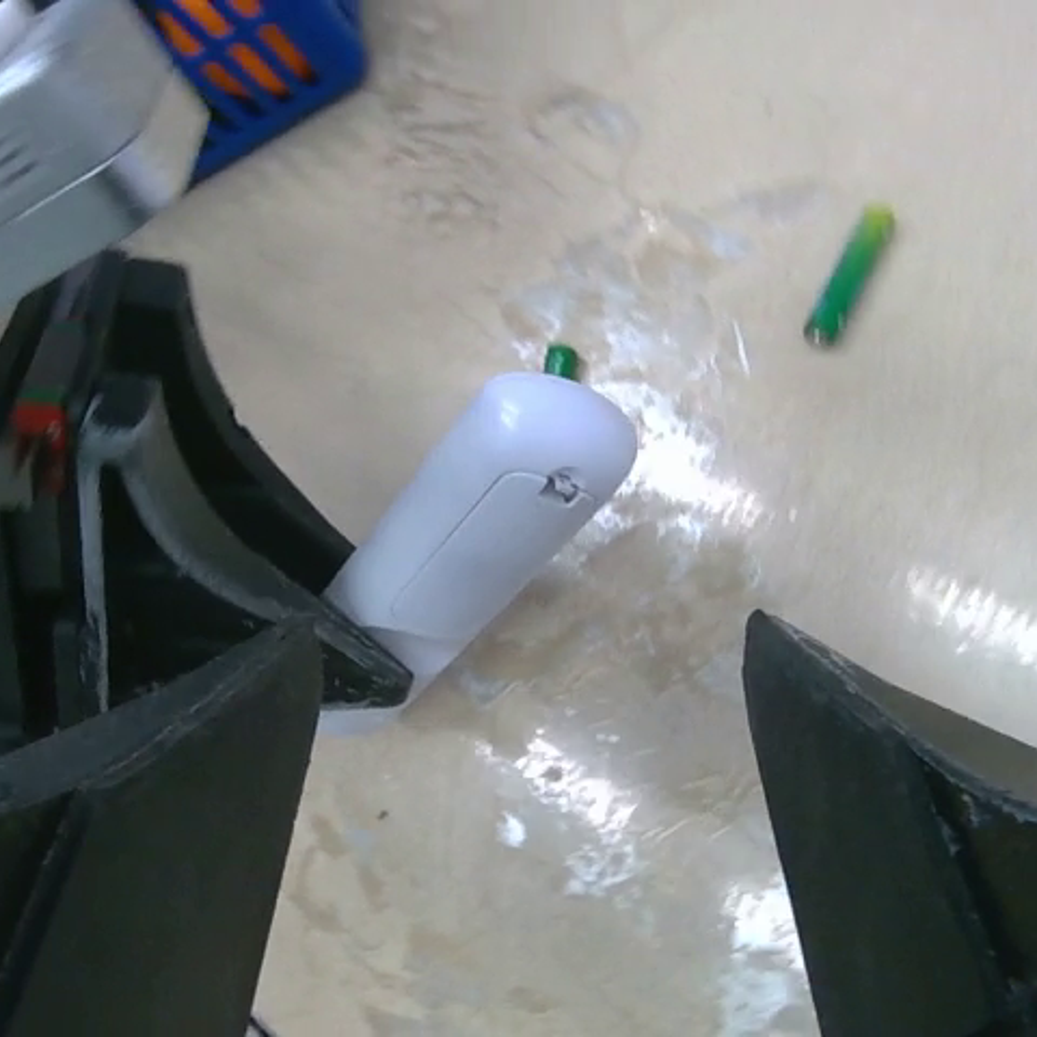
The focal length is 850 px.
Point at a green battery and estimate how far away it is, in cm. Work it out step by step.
Position in the image: (871, 236)
Edges: (814, 341), (886, 208)
Apparent size = sqrt((886 - 814)^2 + (341 - 208)^2) = 151 px
Actual size: about 4.5 cm
Depth = focal length * actual size / apparent size = 850 * 4.5 / 151 = 25.3 cm
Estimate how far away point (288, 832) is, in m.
0.132
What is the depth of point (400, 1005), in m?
0.271
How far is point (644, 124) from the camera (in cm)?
30.7
